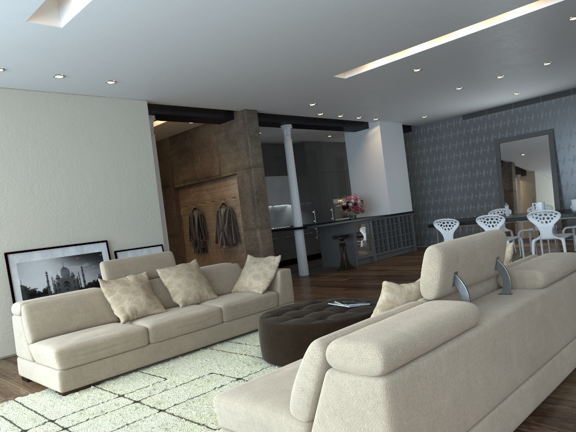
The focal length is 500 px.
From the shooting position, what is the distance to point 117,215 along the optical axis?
6.49 m

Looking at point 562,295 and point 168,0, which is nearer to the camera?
point 562,295

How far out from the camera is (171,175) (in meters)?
9.88

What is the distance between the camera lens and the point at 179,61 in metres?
5.49

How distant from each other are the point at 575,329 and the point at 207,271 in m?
3.62

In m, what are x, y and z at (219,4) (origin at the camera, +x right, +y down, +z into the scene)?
(-0.58, -1.78, 4.19)

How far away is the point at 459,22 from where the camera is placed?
534cm

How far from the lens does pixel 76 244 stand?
606 cm

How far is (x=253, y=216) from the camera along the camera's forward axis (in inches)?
326

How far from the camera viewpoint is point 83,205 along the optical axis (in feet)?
20.3

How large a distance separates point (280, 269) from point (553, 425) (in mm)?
3432

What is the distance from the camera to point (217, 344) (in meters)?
4.77

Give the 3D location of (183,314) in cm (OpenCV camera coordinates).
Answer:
(-96, 91, 458)

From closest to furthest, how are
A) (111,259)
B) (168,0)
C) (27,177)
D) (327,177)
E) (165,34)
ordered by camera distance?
(168,0) → (165,34) → (27,177) → (111,259) → (327,177)

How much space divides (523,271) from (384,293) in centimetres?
98

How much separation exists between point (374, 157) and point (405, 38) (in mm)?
5537

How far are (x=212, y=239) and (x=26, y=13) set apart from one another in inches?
227

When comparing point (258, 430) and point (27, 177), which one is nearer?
point (258, 430)

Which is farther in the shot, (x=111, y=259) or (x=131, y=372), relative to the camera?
(x=111, y=259)

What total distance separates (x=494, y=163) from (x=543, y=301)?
9.10m

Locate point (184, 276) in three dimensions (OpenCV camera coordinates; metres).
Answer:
(-1.06, 0.62, 5.09)

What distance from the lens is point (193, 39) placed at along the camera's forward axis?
193 inches

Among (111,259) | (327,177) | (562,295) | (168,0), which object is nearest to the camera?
(562,295)
